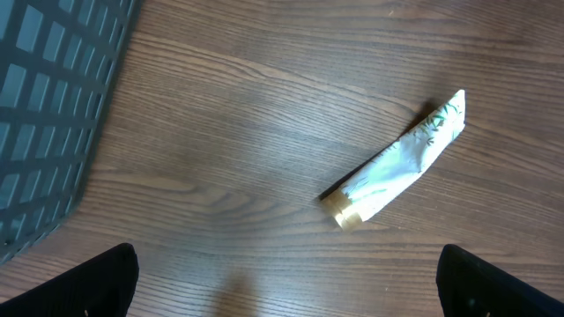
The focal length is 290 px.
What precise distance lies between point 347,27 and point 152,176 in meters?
0.298

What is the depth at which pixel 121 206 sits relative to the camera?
33.7 centimetres

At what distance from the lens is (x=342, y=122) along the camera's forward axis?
14.05 inches

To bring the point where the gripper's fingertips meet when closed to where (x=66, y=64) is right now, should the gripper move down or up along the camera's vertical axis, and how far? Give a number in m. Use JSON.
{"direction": "up", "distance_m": 0.105}

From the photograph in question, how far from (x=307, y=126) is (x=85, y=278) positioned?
30.1 cm

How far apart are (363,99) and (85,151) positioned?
12.71 inches

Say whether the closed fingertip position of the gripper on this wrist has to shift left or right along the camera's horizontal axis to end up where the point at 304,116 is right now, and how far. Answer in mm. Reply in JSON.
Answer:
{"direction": "right", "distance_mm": 27}

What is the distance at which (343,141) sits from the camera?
1.174 ft

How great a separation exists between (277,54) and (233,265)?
26.4 cm

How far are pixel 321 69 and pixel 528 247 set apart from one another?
373 mm

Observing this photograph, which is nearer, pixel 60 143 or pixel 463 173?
pixel 60 143

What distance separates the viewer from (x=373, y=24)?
35.5 cm

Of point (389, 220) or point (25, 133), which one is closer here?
point (25, 133)

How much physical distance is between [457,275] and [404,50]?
1.139 ft

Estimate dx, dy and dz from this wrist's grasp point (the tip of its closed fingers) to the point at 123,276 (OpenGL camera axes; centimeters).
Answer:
(-4.8, -0.2, 0.8)

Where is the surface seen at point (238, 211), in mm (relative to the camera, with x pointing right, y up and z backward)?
(-55, -64, -350)

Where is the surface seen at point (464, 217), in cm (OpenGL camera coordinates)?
(24.2, -7.8, -37.8)

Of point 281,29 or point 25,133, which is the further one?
point 281,29

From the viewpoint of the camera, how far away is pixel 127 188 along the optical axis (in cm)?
33.7

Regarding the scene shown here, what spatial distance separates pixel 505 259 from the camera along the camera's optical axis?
38.6 centimetres

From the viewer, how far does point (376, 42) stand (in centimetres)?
35.7

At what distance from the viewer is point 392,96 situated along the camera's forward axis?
361 mm

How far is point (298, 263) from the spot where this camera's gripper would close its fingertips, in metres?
0.283

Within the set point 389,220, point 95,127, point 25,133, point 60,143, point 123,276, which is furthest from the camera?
point 389,220

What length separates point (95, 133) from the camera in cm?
31.3

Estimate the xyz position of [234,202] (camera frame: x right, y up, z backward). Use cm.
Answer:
(-5.9, -5.3, -34.9)

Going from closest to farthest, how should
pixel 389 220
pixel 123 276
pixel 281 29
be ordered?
pixel 123 276 < pixel 281 29 < pixel 389 220
